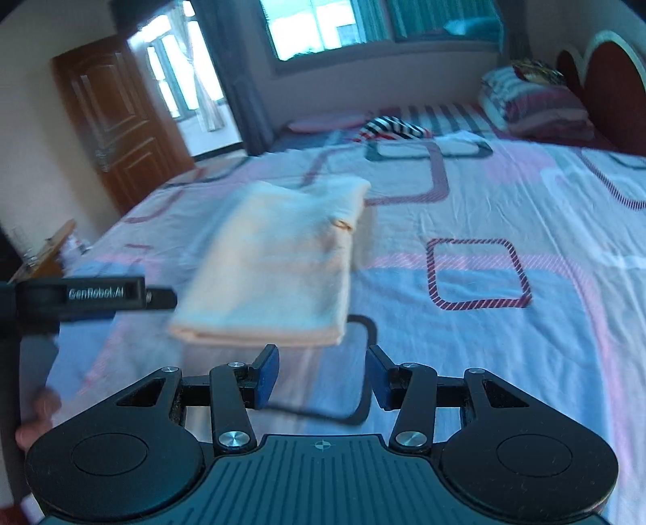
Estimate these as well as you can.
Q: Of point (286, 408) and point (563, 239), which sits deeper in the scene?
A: Point (563, 239) lies farther out.
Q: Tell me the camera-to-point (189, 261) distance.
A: I'd say 41.5 cm.
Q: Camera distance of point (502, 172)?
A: Depth: 40.8 cm.
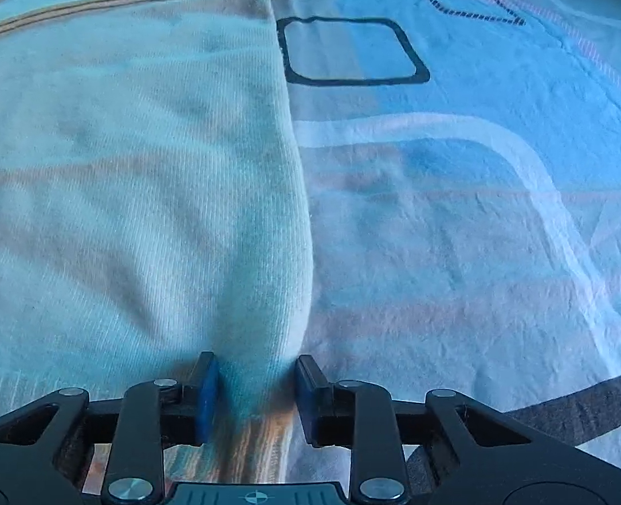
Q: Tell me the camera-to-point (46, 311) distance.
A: I'd say 15.9 cm.
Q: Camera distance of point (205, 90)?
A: Depth: 24.8 cm.
